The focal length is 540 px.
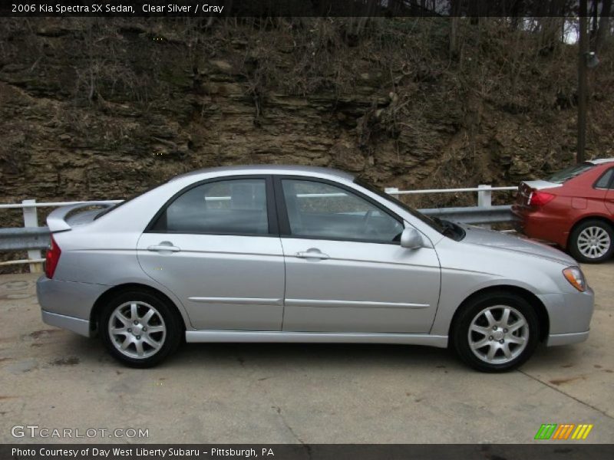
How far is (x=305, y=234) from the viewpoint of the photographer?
162 inches

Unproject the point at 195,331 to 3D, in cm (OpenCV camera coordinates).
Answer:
(-86, 79, 414)

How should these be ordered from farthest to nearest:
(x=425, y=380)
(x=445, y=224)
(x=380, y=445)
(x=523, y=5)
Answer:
(x=523, y=5)
(x=445, y=224)
(x=425, y=380)
(x=380, y=445)

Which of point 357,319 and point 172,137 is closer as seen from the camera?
point 357,319

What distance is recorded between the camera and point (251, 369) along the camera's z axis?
423cm

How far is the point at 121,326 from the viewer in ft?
13.6

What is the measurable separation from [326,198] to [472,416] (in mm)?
1888

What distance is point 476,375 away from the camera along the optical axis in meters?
4.11

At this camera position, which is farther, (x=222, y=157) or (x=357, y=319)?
(x=222, y=157)

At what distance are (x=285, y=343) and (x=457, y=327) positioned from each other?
151cm

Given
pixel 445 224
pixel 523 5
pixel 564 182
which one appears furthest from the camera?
pixel 523 5

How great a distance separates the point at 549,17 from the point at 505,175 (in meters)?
5.60

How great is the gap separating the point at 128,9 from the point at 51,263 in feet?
30.9

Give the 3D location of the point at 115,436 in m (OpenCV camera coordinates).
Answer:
(-1.16, 1.26, 3.25)

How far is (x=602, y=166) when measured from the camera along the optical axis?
774 cm

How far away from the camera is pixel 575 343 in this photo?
4504 millimetres

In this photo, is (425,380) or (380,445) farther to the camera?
(425,380)

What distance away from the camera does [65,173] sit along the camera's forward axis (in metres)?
10.1

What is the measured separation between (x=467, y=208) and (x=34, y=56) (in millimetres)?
8784

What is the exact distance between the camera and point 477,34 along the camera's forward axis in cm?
1406

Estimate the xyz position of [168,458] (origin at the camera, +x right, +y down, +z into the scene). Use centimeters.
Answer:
(-79, 131, 306)

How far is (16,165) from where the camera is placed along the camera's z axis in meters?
9.77

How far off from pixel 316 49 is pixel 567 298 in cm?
989
